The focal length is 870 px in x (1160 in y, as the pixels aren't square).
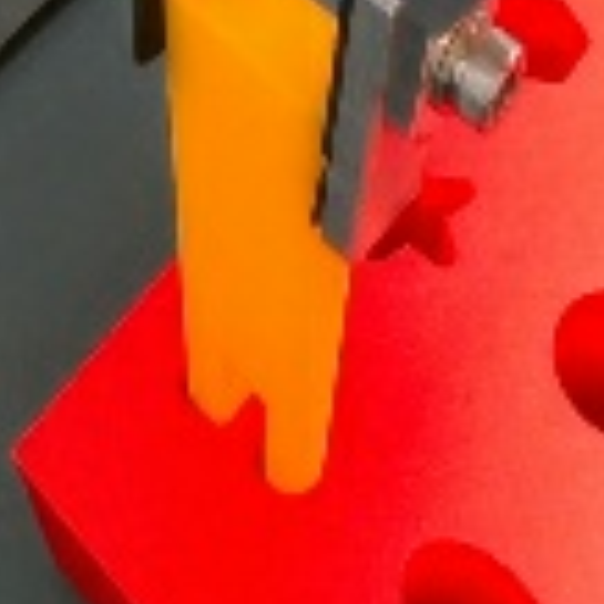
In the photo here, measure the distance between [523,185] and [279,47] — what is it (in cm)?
13.4

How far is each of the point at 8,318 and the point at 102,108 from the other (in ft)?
0.27

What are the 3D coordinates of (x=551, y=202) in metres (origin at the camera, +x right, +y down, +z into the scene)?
(0.070, -0.021, 0.256)

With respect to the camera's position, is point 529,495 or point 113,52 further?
point 113,52

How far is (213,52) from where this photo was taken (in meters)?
0.15

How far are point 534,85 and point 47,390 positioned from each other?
0.17 m

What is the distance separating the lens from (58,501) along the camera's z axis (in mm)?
213

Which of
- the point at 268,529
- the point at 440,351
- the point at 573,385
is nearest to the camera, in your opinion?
the point at 268,529

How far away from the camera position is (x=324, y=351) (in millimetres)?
179

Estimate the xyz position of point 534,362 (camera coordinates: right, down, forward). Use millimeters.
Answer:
(59, 12, 232)

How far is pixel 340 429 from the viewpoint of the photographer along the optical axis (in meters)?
0.22

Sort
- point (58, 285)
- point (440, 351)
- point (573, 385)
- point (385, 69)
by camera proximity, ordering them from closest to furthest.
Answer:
point (385, 69), point (440, 351), point (573, 385), point (58, 285)

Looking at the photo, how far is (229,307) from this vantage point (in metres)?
0.19

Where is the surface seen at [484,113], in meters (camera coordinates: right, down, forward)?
(0.023, -0.018, 0.115)

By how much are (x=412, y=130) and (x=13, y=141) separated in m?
0.25

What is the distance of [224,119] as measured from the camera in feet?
0.51

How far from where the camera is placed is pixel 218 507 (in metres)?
0.21

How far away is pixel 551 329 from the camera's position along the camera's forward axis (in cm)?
23.6

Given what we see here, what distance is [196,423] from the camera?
0.22 meters

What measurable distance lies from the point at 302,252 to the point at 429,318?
0.283 feet

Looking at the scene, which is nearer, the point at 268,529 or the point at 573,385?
the point at 268,529

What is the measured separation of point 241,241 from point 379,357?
70mm

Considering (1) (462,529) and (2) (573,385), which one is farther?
(2) (573,385)
